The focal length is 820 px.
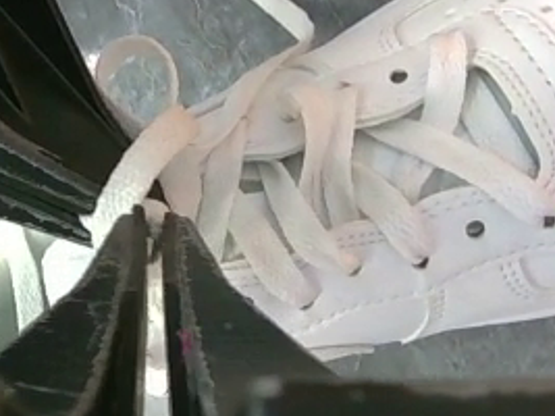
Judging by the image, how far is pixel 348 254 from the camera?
0.571ft

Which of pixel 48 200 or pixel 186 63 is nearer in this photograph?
pixel 48 200

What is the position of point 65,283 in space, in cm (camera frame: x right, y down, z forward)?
(-5.2, 1.8, 19.6)

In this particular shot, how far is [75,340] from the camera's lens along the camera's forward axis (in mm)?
89

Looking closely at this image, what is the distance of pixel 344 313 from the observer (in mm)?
184

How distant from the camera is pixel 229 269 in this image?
0.581ft

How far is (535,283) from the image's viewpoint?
187 millimetres

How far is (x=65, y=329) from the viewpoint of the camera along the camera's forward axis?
9.2cm

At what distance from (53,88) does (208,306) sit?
81 millimetres

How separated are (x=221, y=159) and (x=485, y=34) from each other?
0.213 feet

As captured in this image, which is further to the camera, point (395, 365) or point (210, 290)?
point (395, 365)

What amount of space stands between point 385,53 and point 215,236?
60 mm

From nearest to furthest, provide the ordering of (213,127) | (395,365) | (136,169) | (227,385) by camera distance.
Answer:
(227,385)
(136,169)
(213,127)
(395,365)

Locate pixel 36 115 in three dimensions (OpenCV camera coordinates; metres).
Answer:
(-0.047, -0.018, 0.153)

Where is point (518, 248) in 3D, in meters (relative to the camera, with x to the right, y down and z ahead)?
(0.049, 0.008, 0.178)

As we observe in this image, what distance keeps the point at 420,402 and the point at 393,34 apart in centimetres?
17.7

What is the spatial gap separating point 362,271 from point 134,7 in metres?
0.197

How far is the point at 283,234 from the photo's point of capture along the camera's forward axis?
7.00 inches

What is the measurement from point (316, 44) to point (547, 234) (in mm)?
131

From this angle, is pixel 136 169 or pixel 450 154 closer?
pixel 136 169

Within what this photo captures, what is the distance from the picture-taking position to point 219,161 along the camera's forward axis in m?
0.186

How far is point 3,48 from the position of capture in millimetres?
151

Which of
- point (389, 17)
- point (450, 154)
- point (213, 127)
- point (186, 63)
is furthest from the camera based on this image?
point (186, 63)
